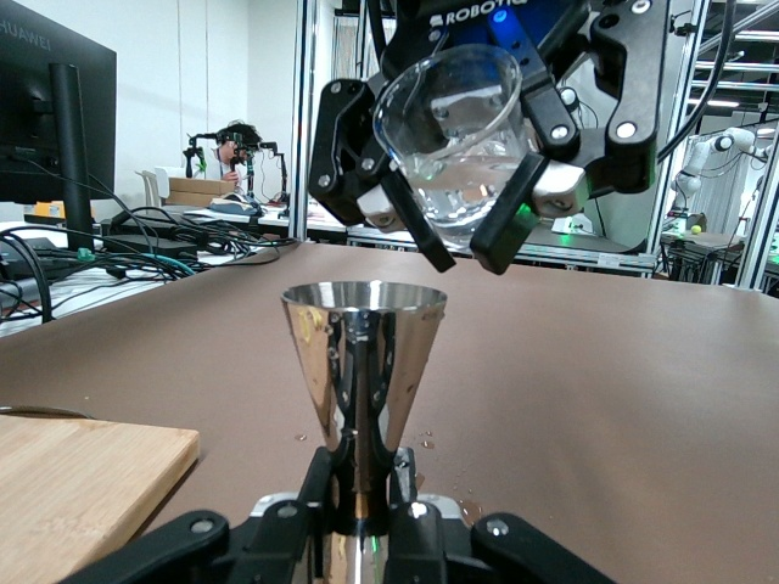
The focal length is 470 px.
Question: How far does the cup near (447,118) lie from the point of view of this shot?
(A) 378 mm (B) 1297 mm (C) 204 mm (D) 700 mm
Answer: C

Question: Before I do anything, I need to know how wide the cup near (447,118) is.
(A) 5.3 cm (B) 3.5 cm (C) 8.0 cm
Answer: A

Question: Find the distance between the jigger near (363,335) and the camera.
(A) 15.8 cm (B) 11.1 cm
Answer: B

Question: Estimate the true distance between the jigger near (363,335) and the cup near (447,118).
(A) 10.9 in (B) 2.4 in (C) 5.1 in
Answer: C

